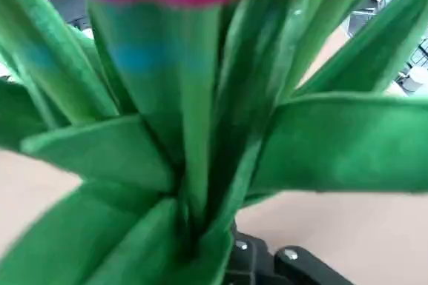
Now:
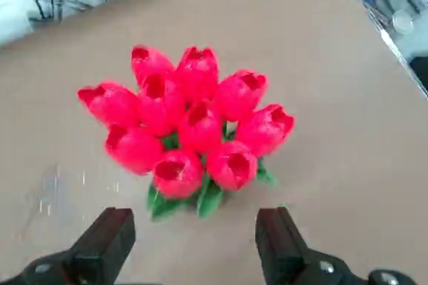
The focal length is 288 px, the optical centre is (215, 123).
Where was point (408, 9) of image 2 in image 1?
[426, 64]
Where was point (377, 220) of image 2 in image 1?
out of view
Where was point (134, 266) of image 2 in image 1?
out of view
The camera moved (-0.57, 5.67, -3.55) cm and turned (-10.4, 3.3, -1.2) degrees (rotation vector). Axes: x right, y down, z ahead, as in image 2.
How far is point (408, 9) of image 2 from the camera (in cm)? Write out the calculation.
Same point in image 1: (426, 64)
Lens distortion: small
Corrected for the turn = (426, 64) rotated by (10.4, -3.3, 1.2) degrees = (413, 15)
Parallax in y = 15 − 9 = 6 px, too small to triangulate
Estimated depth ≈ 156.5 cm
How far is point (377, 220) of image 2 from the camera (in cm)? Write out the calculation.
Same point in image 1: out of view, so can't triangulate
Estimated depth ≈ 52.8 cm
